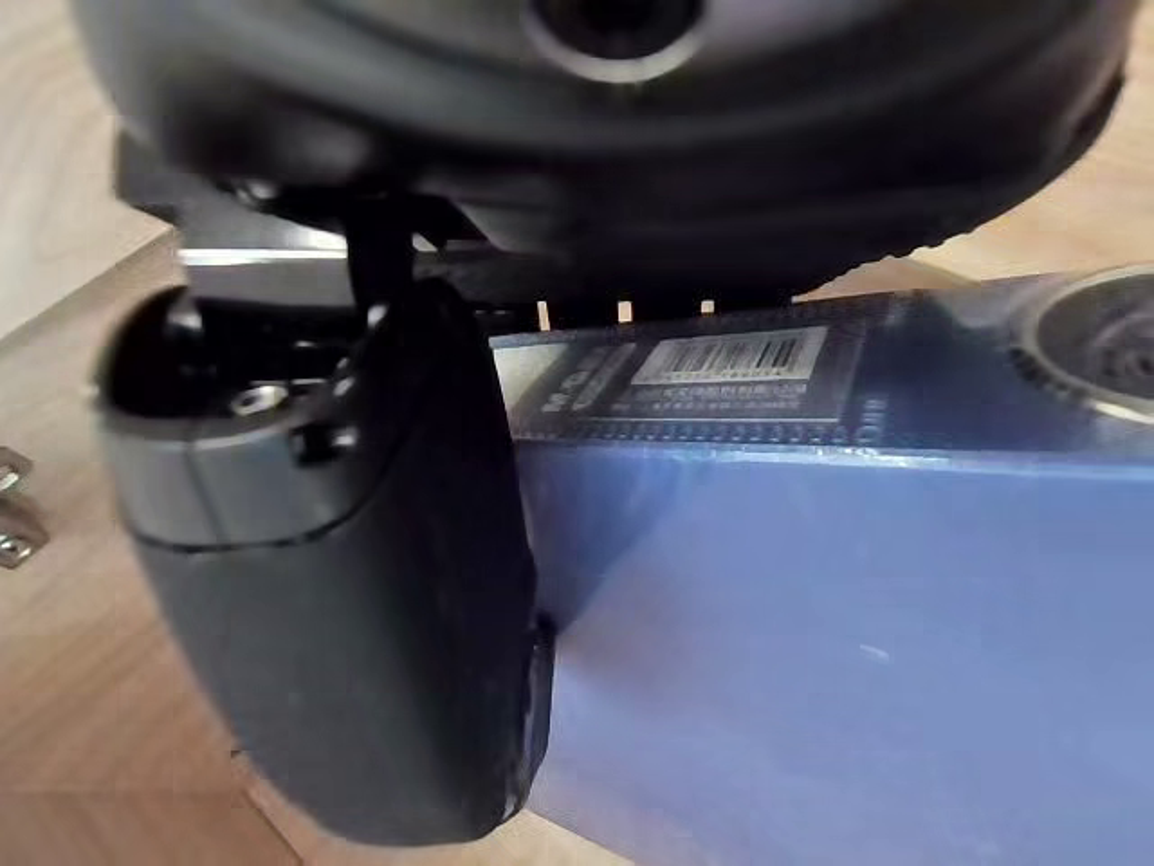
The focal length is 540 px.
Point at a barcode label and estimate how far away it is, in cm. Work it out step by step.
Location: (770, 356)
Edge pixels: (649, 359), (820, 353)
Size in the image = √((820 − 649)² + (359 − 353)²) = 171 px
Physical size ≈ 2.6 cm
Distance from the camera = focal length × physical size / size in the image = 540 × 2.6 / 171 = 8.2 cm
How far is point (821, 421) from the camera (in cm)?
6.8
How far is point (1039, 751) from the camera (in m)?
0.075
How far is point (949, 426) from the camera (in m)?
0.062
